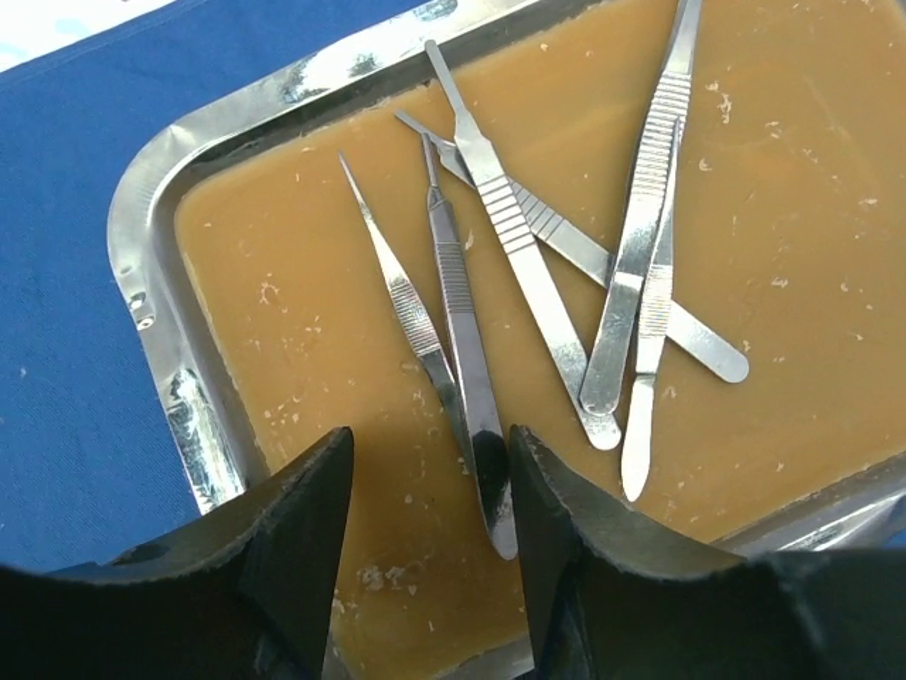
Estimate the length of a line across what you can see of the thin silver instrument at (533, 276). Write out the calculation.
Actual size ≈ 12.8 cm
Edges: (428, 41), (610, 449)
Apparent size = √((610 - 428)² + (449 - 41)²) = 447 px
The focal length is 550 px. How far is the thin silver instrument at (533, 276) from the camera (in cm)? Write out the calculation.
Depth = focal length · actual size / apparent size = 550 · 12.8 / 447 = 15.7 cm
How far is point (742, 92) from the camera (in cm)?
16.3
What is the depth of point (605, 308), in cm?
15.1
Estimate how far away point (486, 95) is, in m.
0.17
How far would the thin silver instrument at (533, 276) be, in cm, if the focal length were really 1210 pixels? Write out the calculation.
Depth = focal length · actual size / apparent size = 1210 · 12.8 / 447 = 34.6 cm
